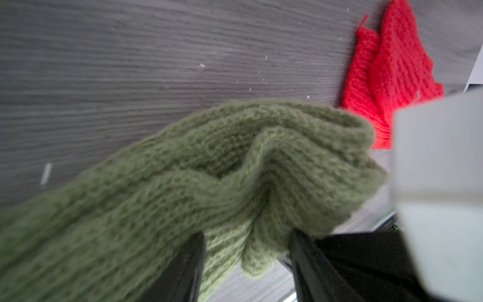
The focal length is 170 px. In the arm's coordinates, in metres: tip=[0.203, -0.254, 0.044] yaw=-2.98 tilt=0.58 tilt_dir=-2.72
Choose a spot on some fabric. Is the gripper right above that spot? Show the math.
Fabric: at (390, 83)
Where the gripper would land: (242, 238)
Offset right in the image ≈ 0.165 m
Offset up in the image ≈ 0.079 m
Image right, in the arm's axes = (cos(yaw), sin(yaw)) = (cos(-2.98), sin(-2.98)) = (-0.987, -0.161)
Image up, in the arm's axes = (-sin(yaw), cos(yaw)) = (0.161, -0.987)
Move = offset right · image right + offset up · image up = 0.165 · (-0.987, -0.161) + 0.079 · (0.161, -0.987) = (-0.150, -0.105) m
Goal = tip + move = (0.203, -0.254) + (-0.150, -0.105) = (0.053, -0.359) m
Length of the move = √((-0.150)² + (-0.105)²) = 0.183 m
Lined up (within 0.02 m)? 0.183 ≥ 0.02, so no
